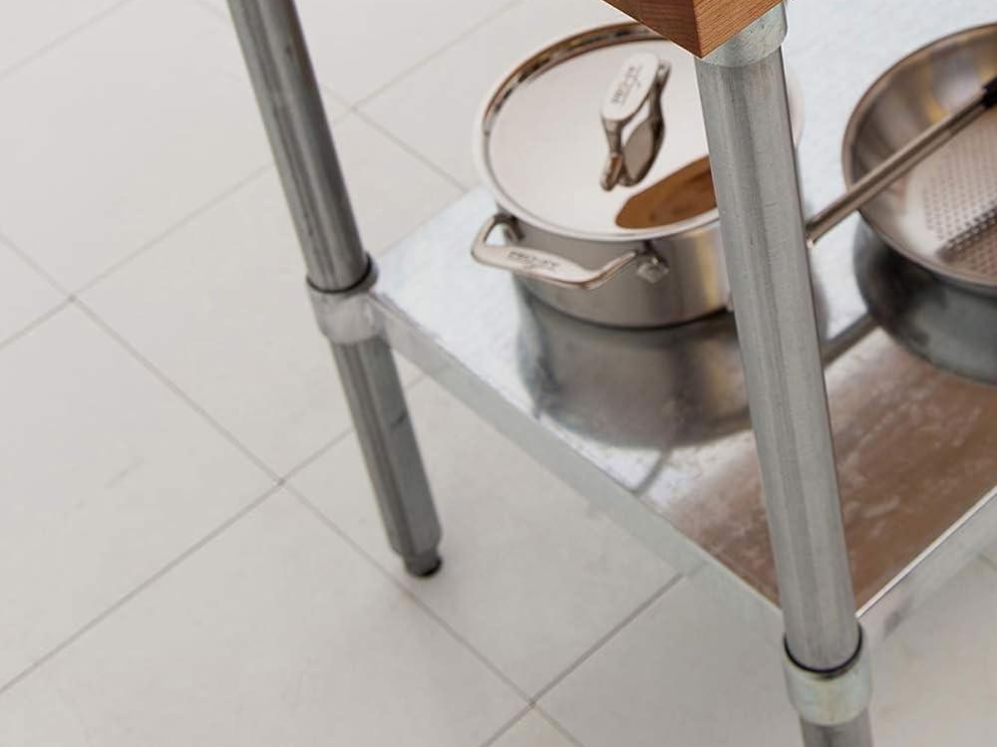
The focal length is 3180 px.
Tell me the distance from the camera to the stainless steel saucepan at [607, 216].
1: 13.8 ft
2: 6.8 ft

2: 6.8 ft

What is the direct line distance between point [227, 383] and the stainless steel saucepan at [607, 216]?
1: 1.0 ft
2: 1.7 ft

2: 1.7 ft

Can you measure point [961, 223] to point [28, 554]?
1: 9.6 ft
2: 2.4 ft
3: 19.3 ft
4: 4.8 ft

2: 2.4 ft

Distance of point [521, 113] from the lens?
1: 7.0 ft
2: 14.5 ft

1: 7.0 ft

